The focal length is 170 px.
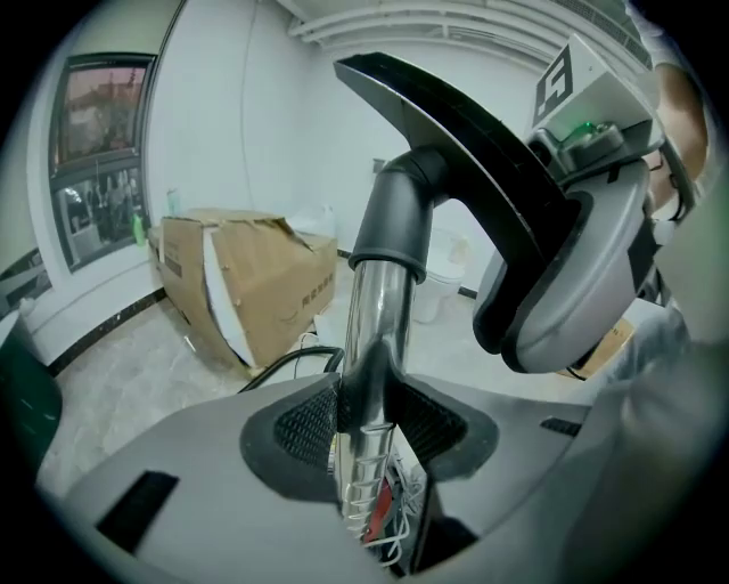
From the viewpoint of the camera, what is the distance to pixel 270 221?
553 mm

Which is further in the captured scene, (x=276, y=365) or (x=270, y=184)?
(x=270, y=184)

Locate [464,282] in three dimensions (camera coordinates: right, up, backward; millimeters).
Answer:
(1020, 68, -1680)

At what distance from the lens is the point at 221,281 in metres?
0.409

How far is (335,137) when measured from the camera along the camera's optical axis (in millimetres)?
1374

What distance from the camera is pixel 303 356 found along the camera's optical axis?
2.647 ft

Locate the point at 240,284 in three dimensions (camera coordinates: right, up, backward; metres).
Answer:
(-0.389, 0.013, -0.458)

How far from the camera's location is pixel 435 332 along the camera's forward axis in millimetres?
1142

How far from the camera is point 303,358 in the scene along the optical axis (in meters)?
0.799

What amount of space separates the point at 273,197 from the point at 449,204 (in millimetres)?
1727

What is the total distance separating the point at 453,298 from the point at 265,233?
161.6cm

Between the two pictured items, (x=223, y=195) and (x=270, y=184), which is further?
(x=270, y=184)

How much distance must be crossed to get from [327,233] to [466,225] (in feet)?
4.327

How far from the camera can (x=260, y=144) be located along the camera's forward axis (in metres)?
1.135

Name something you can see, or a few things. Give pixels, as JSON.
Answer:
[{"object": "shiny wand", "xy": [373, 343]}]

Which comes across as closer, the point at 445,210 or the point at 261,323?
the point at 261,323

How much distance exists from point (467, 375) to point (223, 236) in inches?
50.09

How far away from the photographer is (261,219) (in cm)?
50.3
